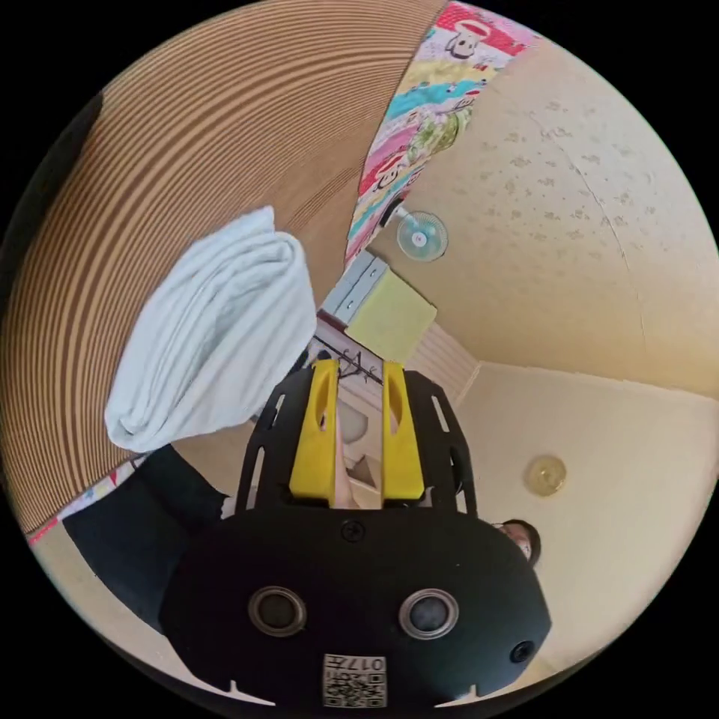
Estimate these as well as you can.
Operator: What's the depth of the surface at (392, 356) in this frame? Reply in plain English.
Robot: Close to 2.56 m.
